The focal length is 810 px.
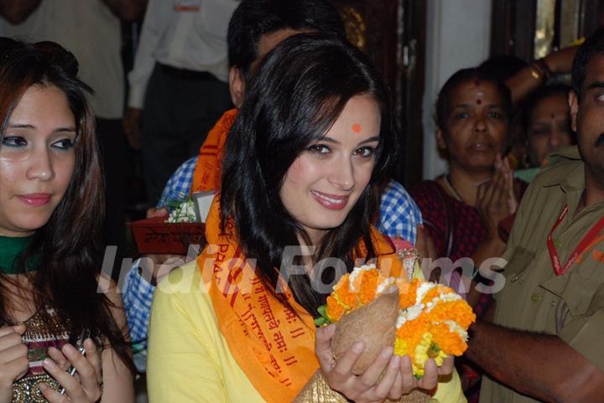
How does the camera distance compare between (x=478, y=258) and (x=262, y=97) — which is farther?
(x=478, y=258)

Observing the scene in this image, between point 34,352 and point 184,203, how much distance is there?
889 millimetres

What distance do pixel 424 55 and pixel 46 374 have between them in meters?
4.28

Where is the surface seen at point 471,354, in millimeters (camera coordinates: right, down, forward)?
(598, 541, 2852)

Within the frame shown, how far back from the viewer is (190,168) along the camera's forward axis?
359 cm

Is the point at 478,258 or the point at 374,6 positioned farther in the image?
the point at 374,6

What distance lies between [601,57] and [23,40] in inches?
80.0

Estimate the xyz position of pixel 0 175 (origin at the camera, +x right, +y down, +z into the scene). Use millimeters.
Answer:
(-926, -80, 2486)

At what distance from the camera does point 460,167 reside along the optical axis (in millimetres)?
4309

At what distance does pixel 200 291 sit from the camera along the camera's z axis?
2.41 meters

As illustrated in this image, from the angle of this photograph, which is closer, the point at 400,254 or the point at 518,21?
the point at 400,254

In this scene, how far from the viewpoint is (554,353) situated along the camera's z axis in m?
2.61

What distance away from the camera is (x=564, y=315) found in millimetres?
2738

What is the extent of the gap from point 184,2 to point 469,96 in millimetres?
2081

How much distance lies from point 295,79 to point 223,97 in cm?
297

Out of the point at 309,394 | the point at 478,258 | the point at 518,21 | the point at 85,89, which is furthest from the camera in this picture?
the point at 518,21

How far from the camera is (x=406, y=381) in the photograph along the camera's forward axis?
215 cm

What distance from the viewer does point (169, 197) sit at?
3.53 metres

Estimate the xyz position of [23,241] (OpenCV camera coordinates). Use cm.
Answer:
(-91, 13, 265)

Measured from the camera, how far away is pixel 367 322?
2.09m

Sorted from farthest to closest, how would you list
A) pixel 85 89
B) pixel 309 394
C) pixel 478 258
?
1. pixel 478 258
2. pixel 85 89
3. pixel 309 394

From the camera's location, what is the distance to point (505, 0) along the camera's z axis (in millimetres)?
5891

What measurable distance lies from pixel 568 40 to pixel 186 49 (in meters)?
2.81
